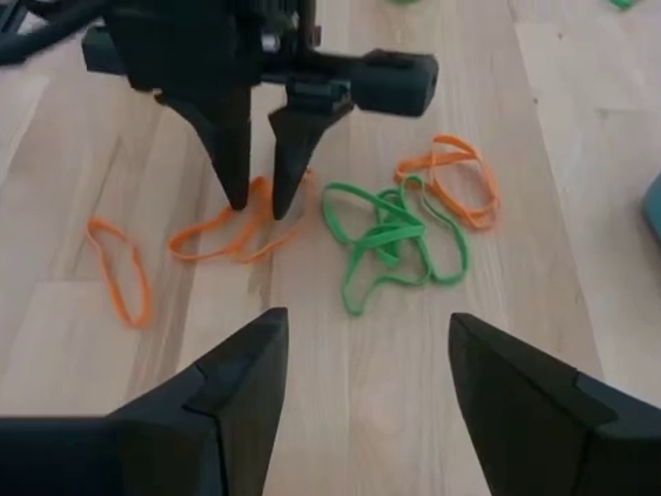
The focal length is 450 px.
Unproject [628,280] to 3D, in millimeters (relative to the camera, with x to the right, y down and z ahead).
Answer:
(181, 20, 270)

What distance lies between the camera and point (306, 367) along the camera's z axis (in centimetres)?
24.3

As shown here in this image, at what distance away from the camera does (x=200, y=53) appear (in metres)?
0.182

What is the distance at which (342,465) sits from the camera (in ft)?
0.725

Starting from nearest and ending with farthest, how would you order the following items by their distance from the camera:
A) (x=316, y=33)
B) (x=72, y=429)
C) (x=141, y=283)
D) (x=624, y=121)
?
(x=72, y=429), (x=316, y=33), (x=141, y=283), (x=624, y=121)

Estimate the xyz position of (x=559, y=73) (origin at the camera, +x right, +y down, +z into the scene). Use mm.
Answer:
(182, -138, 353)

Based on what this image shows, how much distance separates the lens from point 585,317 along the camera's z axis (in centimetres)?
25.9

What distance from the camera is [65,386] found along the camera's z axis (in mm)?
236

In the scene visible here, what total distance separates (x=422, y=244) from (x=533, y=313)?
2.98 inches

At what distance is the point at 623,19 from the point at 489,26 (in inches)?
4.71

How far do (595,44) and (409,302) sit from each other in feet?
0.943

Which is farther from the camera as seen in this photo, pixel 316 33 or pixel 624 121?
pixel 624 121

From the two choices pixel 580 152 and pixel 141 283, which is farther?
pixel 580 152

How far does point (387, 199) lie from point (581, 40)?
237 mm

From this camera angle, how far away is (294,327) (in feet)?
0.832

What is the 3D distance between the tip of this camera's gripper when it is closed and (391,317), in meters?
0.152

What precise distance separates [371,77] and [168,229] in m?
0.159

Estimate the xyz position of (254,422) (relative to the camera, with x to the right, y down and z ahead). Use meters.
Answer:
(-0.013, 0.029, 0.075)

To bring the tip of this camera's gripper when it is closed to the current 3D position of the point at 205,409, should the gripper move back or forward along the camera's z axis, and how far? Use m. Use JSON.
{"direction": "back", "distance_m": 0.050}

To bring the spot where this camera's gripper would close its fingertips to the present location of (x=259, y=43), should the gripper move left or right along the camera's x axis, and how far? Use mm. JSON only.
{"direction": "left", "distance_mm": 41}

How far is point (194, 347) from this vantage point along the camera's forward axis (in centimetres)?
24.7

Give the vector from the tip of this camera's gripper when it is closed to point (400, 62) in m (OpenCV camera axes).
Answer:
(0.021, -0.103, 0.093)

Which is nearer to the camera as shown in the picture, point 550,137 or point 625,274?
point 625,274

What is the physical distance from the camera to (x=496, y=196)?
0.292 m

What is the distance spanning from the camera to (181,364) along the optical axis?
24.3cm

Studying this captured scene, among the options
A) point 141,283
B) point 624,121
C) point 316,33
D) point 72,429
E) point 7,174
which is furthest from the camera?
point 624,121

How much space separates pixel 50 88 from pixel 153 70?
0.205 meters
